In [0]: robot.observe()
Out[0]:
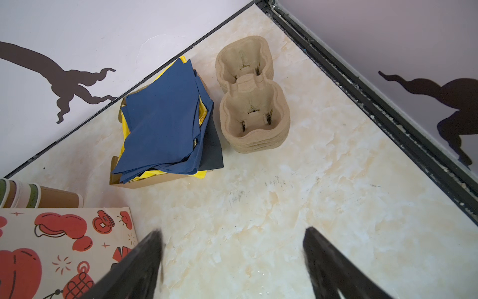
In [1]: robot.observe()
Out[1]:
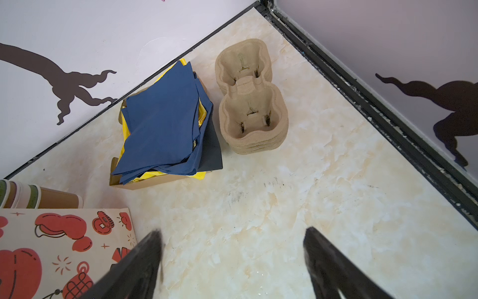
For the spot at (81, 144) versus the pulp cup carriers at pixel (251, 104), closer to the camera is the pulp cup carriers at pixel (251, 104).
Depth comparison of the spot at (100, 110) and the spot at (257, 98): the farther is the spot at (100, 110).
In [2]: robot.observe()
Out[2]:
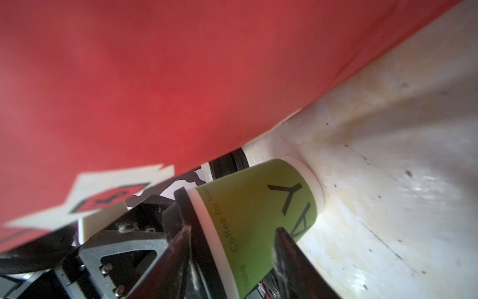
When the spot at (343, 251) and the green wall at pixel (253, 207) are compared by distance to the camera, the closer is the green wall at pixel (253, 207).
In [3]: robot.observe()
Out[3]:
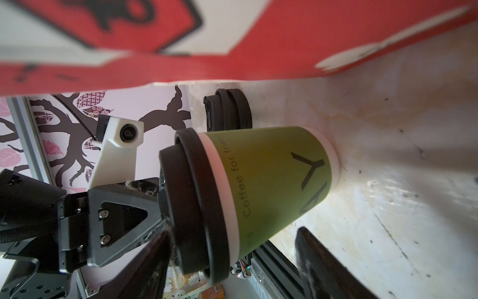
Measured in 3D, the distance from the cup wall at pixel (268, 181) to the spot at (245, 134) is 3.1 centimetres.
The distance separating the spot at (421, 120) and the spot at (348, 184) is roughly 5.7 centimetres.
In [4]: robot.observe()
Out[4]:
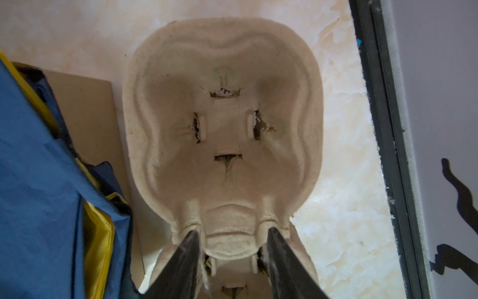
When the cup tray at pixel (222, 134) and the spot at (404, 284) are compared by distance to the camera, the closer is the cup tray at pixel (222, 134).
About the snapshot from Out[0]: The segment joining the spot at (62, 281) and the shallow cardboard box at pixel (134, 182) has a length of 15.4 centimetres.
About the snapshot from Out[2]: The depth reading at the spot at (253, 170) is 14.0 centimetres.
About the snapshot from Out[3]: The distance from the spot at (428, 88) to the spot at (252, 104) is 15.8 centimetres.
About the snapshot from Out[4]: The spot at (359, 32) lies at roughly 16.8 centimetres from the camera.
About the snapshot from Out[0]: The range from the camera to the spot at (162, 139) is 34.2 centimetres.
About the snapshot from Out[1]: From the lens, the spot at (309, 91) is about 33.9 centimetres away.
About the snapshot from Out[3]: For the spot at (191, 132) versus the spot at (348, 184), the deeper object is the spot at (348, 184).
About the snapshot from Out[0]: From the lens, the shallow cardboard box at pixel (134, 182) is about 33.5 centimetres away.
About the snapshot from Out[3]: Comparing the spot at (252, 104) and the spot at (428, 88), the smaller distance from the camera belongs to the spot at (428, 88).
